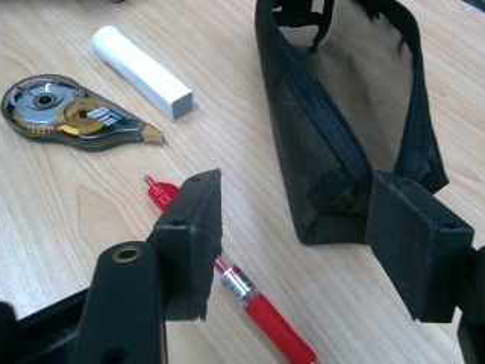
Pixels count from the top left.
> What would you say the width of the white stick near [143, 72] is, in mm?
24
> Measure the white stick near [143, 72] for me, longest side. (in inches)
3.6
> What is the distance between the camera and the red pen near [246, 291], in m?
0.160
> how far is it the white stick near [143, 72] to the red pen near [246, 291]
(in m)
0.163
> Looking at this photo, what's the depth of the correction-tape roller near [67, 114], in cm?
20.5
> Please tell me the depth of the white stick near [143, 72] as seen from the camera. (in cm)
22.7
